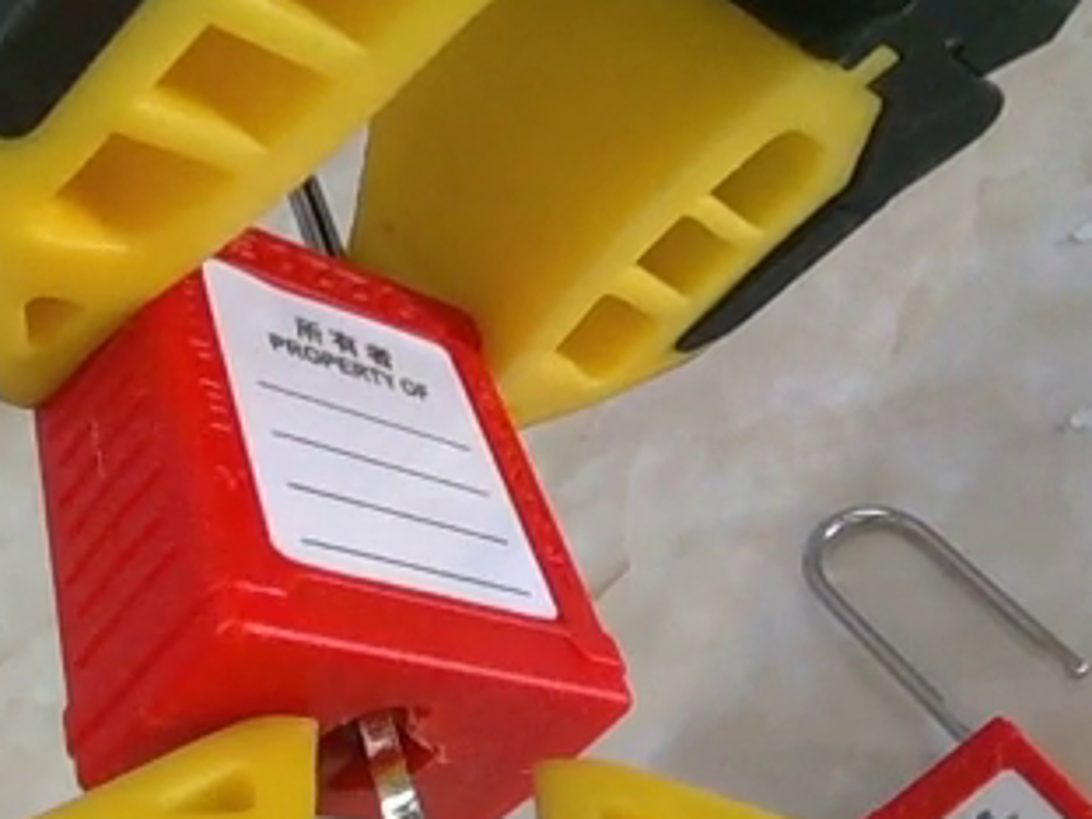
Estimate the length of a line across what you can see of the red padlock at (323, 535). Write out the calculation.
Physical size ≈ 4.0 cm
Opposite edges: (49, 562), (551, 514)
Apparent size = √((551 - 49)² + (562 - 514)²) = 504 px
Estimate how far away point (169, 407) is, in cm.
9.7
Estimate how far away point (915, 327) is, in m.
0.324
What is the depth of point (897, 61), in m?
0.108
